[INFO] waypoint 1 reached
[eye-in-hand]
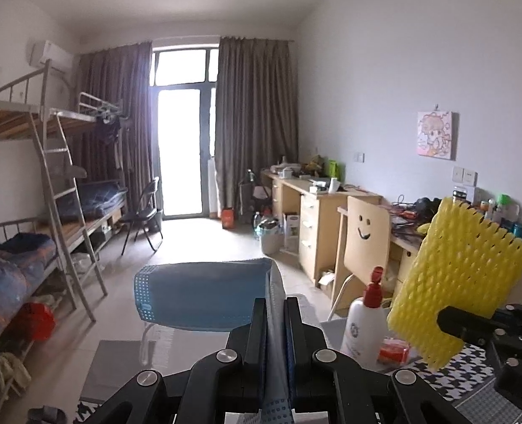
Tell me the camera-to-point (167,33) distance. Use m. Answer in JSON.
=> {"value_m": 2.89}
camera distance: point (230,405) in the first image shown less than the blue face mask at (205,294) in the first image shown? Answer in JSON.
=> {"value": true}
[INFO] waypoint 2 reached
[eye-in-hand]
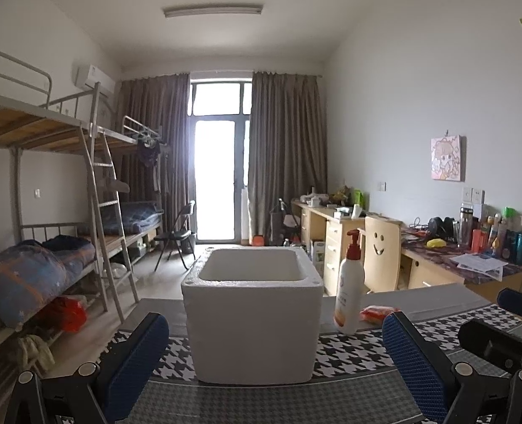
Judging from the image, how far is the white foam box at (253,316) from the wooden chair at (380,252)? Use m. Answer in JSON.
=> {"value_m": 1.14}
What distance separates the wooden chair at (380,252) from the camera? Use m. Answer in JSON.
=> {"value_m": 1.23}
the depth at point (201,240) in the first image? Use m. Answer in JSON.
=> {"value_m": 2.91}
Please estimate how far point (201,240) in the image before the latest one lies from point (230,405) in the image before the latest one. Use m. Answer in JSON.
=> {"value_m": 2.95}
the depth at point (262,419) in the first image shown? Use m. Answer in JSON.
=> {"value_m": 0.06}
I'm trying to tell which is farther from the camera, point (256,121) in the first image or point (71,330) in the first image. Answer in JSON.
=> {"value": "point (256,121) in the first image"}
